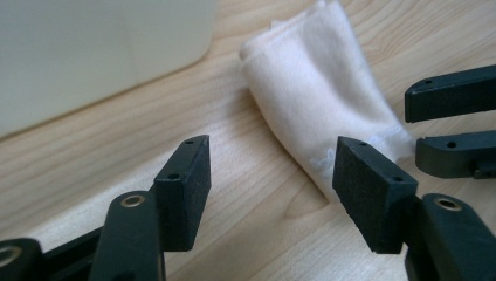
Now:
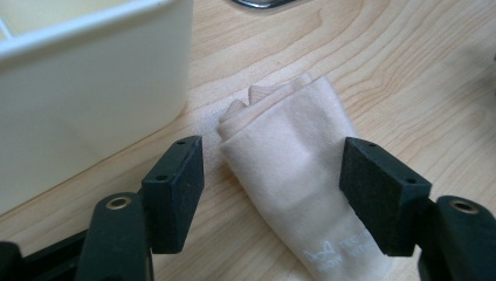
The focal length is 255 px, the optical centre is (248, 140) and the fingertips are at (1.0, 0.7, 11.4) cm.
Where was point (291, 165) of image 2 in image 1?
[303, 82]
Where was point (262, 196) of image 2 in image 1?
[275, 109]
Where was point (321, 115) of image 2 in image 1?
[331, 36]
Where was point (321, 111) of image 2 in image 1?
[331, 32]
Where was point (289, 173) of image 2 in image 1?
[300, 89]
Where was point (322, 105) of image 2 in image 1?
[332, 26]
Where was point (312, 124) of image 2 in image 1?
[324, 45]
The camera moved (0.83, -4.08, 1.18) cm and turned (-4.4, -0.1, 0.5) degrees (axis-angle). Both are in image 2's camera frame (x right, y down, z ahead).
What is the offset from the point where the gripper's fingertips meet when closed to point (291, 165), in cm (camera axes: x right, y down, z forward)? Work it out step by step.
In image 1: (303, 82)
Lens distortion: small
Without the rotation = (303, 82) rotated by (4.4, 0.1, -0.5) degrees = (304, 60)
Parallax in y = 60 - 165 = -105 px
Pixels from centre = 60 - 140 = -80 px
Depth = (focal length * move down - pixels from centre * move ahead) / parallax = (255 * (-4.08) - (-80) * 1.18) / (-105) = (-1040.4 - (-94.4)) / (-105) = -946 / (-105) = 9.0 cm
Right of the camera = (x - centre x) * depth / focal length = (291 - 248) * 9.0 / 255 = 1.5 cm
Down from the camera = (y - centre y) * depth / focal length = (165 - 140) * 9.0 / 255 = 0.9 cm
From the fingertips = (right, down, depth) - fingertips = (1.5, 0.9, 9.0) - (1.0, 0.7, 11.4) = (0.5, 0.2, -2.4) cm
Is that point where the fingertips would close? yes
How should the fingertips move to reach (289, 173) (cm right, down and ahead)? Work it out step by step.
In image 1: (300, 89)
Lens distortion: small
Without the rotation = (300, 89) rotated by (4.4, 0.1, -0.5) degrees = (301, 68)
Parallax in y = 68 - 173 = -105 px
Pixels from centre = 68 - 140 = -72 px
Depth = (focal length * move down - pixels from centre * move ahead) / parallax = (255 * (-4.08) - (-72) * 1.18) / (-105) = (-1040.4 - (-84.96)) / (-105) = -955.44 / (-105) = 9.1 cm
Right of the camera = (x - centre x) * depth / focal length = (289 - 248) * 9.1 / 255 = 1.5 cm
Down from the camera = (y - centre y) * depth / focal length = (173 - 140) * 9.1 / 255 = 1.2 cm
From the fingertips = (right, down, depth) - fingertips = (1.5, 1.2, 9.1) - (1.0, 0.7, 11.4) = (0.5, 0.5, -2.3) cm
Is that point where the fingertips would close? yes
